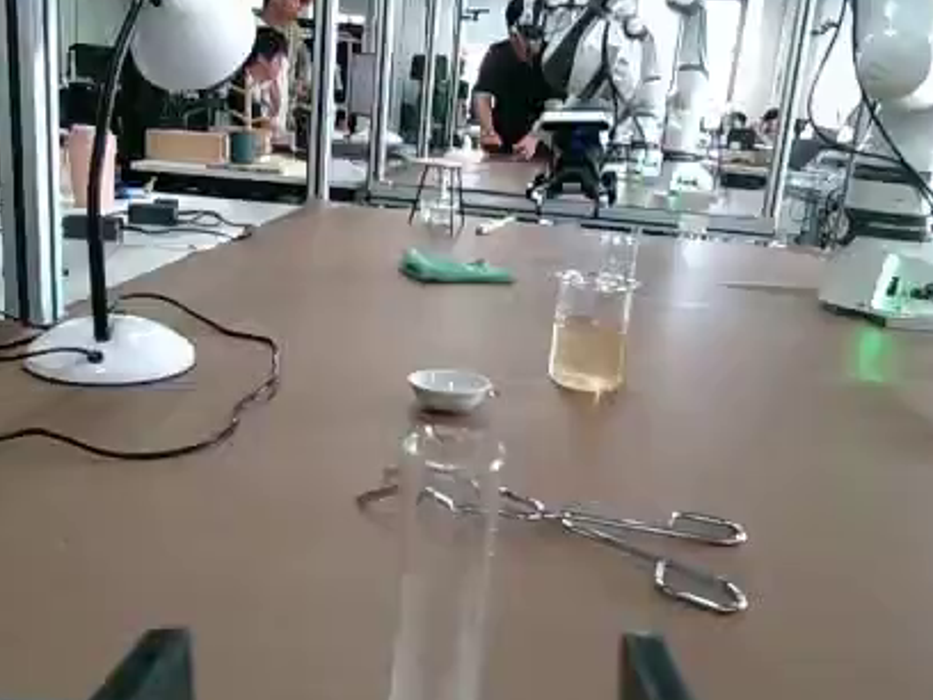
The planar move that aligns the end effector with the test tube located at (449, 463) is 0 inches to the right and 1 inch up.
